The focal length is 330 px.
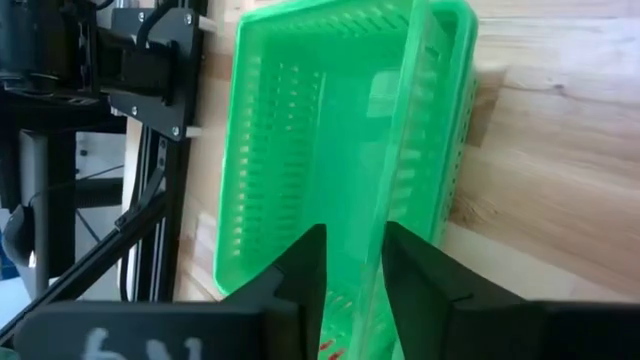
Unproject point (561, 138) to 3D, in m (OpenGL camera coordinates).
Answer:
(0.110, 0.020, -0.147)

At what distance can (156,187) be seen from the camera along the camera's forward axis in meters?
0.365

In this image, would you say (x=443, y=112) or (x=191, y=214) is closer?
(x=443, y=112)

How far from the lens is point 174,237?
0.387 meters

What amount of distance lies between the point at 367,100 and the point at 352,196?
0.062 m

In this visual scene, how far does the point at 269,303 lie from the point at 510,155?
0.151 metres

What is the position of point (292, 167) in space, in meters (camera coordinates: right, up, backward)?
(-0.020, 0.010, -0.225)

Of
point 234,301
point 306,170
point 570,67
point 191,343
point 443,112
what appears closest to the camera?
point 191,343

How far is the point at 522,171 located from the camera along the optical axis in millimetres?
158

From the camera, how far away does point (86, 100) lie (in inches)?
11.03

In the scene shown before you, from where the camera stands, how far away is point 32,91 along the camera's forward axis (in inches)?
9.65

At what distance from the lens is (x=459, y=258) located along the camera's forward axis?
0.181 m

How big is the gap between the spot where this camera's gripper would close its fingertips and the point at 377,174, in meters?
0.097

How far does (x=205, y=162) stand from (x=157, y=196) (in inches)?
3.03

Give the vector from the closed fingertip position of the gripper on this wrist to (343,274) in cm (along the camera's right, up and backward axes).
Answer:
(0.4, -4.3, -10.4)

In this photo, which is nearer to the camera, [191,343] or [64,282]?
[191,343]

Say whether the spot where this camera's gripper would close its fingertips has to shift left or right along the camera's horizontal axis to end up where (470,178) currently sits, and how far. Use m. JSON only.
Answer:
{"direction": "right", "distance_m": 0.070}

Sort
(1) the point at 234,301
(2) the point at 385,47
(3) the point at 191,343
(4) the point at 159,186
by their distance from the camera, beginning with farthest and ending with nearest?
1. (4) the point at 159,186
2. (2) the point at 385,47
3. (1) the point at 234,301
4. (3) the point at 191,343

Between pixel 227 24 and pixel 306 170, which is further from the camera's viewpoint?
pixel 227 24

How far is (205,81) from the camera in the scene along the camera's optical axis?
1.093ft

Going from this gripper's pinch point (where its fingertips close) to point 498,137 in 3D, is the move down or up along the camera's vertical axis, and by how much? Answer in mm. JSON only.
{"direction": "up", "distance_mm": 41}

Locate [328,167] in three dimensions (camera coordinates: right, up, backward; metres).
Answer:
(0.005, 0.010, -0.224)

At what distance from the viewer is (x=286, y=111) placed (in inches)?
8.40

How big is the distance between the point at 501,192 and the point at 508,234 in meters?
0.022

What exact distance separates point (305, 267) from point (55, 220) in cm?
72.4

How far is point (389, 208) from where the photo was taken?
0.107 meters

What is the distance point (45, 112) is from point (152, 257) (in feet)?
1.451
